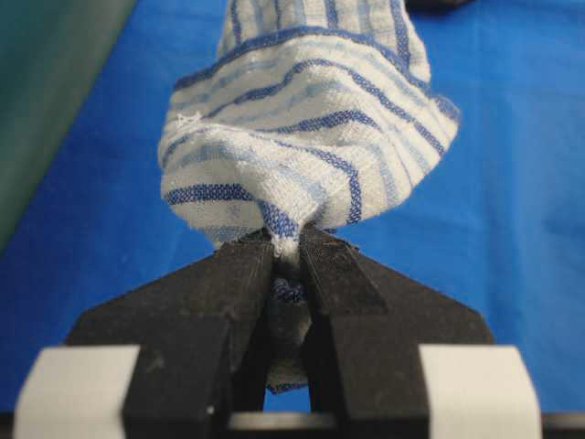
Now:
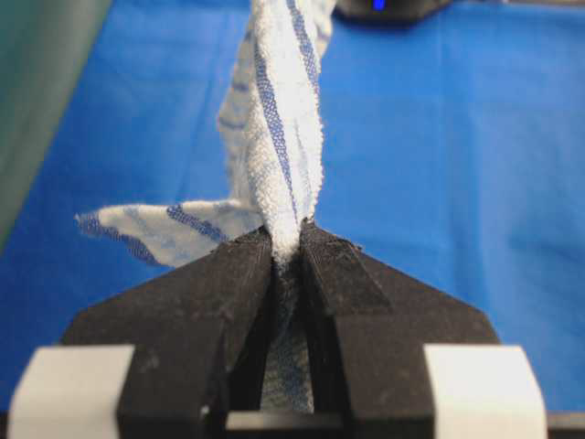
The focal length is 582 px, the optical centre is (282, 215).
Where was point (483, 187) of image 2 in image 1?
[518, 170]
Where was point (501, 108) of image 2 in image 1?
[539, 94]
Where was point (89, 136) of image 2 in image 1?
[119, 103]
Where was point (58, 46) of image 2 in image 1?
[93, 12]
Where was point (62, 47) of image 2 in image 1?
[98, 14]
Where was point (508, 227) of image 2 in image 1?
[544, 211]
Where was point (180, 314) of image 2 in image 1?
on the gripper
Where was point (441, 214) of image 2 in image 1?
[474, 195]
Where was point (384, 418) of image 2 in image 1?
on the gripper
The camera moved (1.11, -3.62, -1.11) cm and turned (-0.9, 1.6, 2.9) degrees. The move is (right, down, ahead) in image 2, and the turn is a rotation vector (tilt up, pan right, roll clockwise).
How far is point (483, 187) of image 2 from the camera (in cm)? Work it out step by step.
Match in image 1: (518, 170)
Lens distortion: small
Without the rotation = (518, 170) rotated by (0.9, -1.6, -2.9) degrees = (497, 150)
Parallax in y = 150 - 187 = -37 px
Pixels from centre = 150 - 215 = -65 px
Depth = (focal length · move down - pixels from centre · move ahead) / parallax = (582 · (-3.62) - (-65) · (-1.11)) / (-37) = (-2106.84 - 72.15) / (-37) = -2178.99 / (-37) = 58.9 cm
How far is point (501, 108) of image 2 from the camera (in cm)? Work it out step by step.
Match in image 1: (539, 94)
Lens distortion: small
Without the rotation = (539, 94) rotated by (0.9, -1.6, -2.9) degrees = (514, 74)
Parallax in y = 74 - 108 = -34 px
Pixels from centre = 74 - 215 = -141 px
Depth = (focal length · move down - pixels from centre · move ahead) / parallax = (582 · (-3.62) - (-141) · (-1.11)) / (-34) = (-2106.84 - 156.51) / (-34) = -2263.35 / (-34) = 66.6 cm
